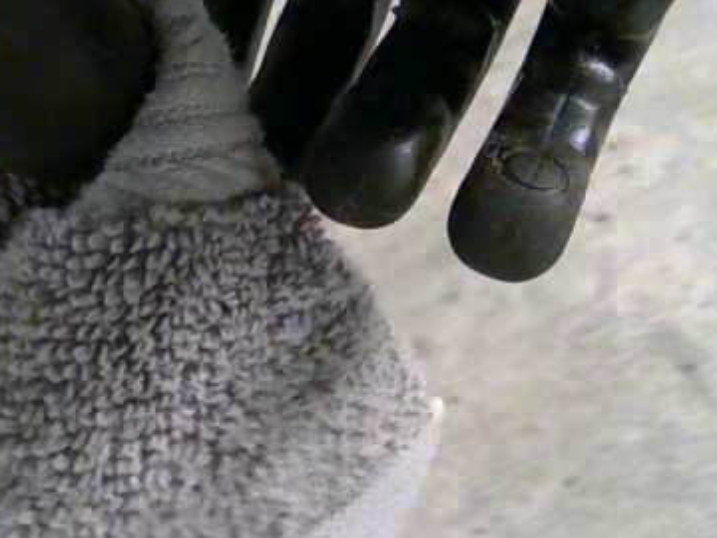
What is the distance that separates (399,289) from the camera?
24.64 inches

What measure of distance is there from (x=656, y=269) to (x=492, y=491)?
20.9 cm

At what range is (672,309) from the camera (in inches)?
24.44

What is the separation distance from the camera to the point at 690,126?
25.52 inches

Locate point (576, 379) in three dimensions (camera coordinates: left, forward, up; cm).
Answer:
(-16.1, 61.1, -8.3)

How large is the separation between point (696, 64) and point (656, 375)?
0.819 feet

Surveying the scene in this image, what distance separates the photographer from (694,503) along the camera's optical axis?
594mm

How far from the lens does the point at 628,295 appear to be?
0.623 meters

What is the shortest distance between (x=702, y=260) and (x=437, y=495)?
268mm

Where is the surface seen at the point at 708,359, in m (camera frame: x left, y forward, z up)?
(-0.256, 0.613, -0.067)

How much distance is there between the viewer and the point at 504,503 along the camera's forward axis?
0.594 m

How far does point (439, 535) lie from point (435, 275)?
195 mm

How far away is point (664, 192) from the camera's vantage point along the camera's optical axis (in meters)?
0.638

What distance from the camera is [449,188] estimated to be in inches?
25.25

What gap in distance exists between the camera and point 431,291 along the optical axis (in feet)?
2.051

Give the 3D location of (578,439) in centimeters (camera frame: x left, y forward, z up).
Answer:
(-16.1, 60.3, -12.6)
